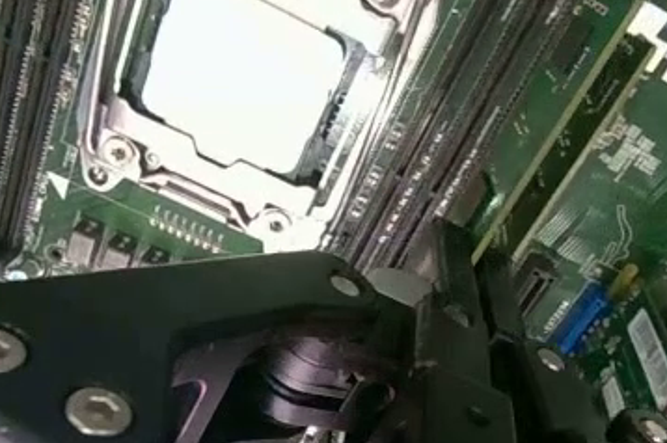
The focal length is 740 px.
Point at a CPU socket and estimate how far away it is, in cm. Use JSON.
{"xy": [261, 41], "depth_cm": 17.9}
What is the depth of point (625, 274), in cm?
20.6
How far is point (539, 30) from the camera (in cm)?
17.8
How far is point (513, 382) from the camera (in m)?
0.12
